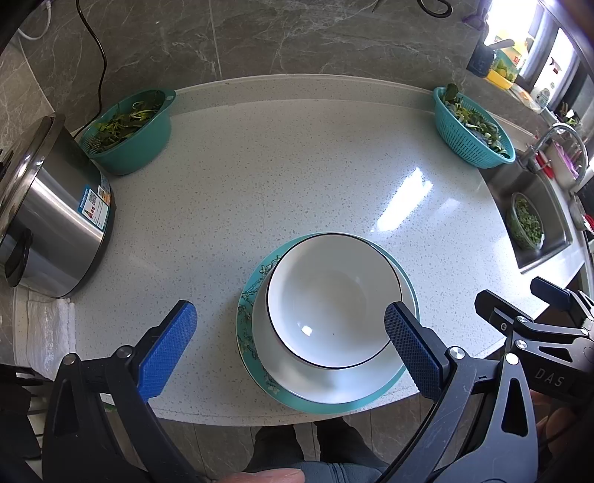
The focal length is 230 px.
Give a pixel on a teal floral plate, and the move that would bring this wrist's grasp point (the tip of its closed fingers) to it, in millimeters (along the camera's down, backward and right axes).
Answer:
(246, 297), offset (21, -110, -48)

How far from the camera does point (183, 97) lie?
0.374 meters

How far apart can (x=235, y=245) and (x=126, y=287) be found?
0.181 meters

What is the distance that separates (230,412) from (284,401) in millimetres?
83

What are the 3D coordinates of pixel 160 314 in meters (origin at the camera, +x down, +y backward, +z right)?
(0.091, -0.257, -0.173)

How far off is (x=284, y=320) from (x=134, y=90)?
0.537m

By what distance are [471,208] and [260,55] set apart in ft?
1.703

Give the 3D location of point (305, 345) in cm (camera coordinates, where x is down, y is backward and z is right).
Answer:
(7.9, -16.8, 1.1)

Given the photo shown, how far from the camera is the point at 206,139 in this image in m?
0.377

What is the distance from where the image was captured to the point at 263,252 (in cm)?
29.6

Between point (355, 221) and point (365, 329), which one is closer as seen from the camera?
point (365, 329)

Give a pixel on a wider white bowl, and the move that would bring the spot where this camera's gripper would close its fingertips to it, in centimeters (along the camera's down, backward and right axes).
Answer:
(316, 382), offset (8.0, -3.5, 2.1)

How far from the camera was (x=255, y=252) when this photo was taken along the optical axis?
296 millimetres

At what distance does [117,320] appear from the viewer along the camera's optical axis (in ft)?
0.811

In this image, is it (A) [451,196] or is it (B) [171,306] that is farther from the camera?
(A) [451,196]

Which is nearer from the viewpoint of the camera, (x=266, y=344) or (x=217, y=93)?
(x=266, y=344)

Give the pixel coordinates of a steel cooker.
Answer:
[55,222]

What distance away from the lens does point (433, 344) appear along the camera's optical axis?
0.071 m

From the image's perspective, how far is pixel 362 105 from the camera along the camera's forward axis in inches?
17.47

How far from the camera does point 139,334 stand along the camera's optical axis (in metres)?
0.244
